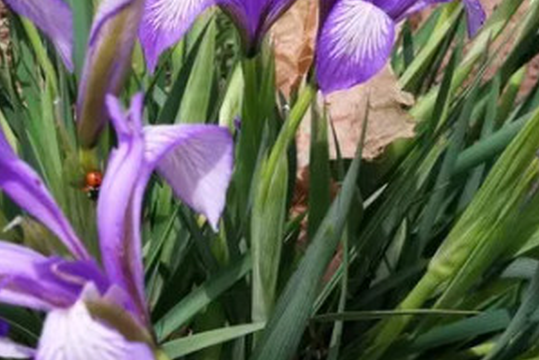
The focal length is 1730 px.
- Would the iris petal at (194, 163) make it through a 5 cm-wide passage?
Options: No | Yes
- Yes
- Which is closer: the dried brown leaf at (353, 114), the purple iris flower at (75, 281)?
Options: the dried brown leaf | the purple iris flower
- the purple iris flower
- Between the dried brown leaf at (353, 114) and the purple iris flower at (75, 281), how far is it?
Options: 24 cm | 45 cm
- 24 cm
- Depth of the iris petal at (194, 163) from the viewer?
Options: 9 cm | 36 cm | 18 cm
- 36 cm
